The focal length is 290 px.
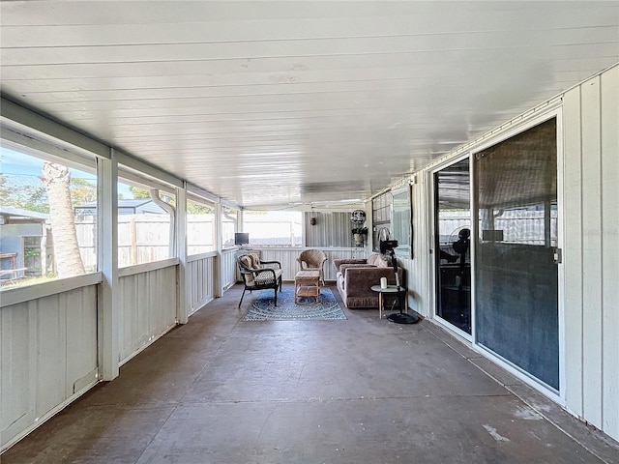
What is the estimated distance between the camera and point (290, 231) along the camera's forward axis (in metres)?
8.35

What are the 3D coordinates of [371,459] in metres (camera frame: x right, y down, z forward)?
(0.34, 1.24, 1.60)

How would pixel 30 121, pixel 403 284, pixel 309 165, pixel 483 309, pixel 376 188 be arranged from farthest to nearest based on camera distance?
pixel 376 188, pixel 403 284, pixel 309 165, pixel 483 309, pixel 30 121

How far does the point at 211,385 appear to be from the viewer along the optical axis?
244 cm

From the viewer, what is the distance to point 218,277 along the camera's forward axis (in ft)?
19.7

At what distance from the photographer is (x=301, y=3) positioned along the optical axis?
108 cm

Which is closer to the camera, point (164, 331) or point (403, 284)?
point (164, 331)

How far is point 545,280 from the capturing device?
216cm

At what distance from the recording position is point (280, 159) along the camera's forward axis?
3.25 meters

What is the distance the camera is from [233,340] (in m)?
3.49

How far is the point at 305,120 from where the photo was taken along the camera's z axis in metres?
2.17

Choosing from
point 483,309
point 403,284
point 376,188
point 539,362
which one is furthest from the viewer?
point 376,188

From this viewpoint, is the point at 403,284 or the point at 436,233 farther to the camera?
the point at 403,284

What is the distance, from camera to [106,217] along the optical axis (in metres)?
2.63

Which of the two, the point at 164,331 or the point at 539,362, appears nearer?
the point at 539,362

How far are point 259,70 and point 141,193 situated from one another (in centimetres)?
263

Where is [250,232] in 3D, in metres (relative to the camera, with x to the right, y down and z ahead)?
(-1.71, 0.01, 8.41)

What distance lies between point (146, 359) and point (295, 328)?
1.75 m

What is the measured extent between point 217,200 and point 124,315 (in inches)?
133

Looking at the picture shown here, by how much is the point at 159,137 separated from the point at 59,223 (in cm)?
100

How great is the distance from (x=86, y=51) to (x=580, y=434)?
3331 mm

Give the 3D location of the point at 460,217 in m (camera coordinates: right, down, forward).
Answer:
(1.76, -0.16, 3.40)

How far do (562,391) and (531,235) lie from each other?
3.62ft
